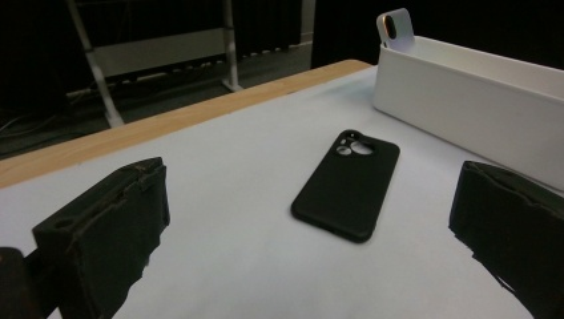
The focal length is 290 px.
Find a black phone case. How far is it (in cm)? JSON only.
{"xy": [346, 182], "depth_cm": 29.9}
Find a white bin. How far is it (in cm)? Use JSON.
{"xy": [479, 100], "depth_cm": 32.7}
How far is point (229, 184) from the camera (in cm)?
30.8
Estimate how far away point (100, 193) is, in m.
0.065
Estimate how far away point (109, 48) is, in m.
1.400
